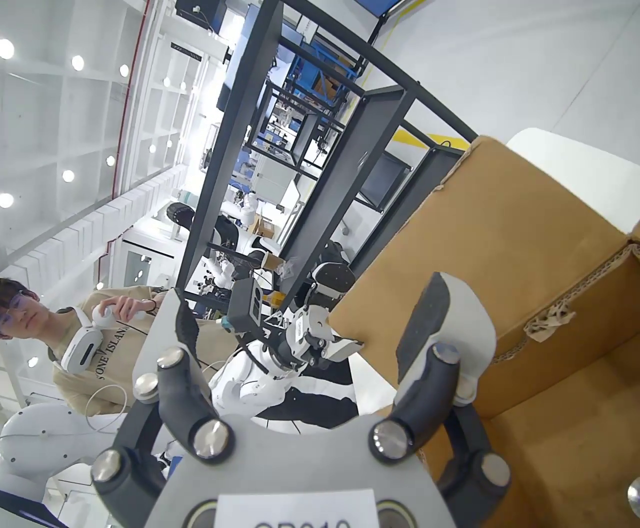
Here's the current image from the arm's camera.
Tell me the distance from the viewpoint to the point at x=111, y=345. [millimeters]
About 719 mm.
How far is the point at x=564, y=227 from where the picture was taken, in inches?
About 6.0 in.
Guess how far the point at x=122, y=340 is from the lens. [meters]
About 0.734 m.
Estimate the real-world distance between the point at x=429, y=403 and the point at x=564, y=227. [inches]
About 6.9 in.
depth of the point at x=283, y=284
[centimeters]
About 82.6 cm.
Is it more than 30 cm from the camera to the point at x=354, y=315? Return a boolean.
False
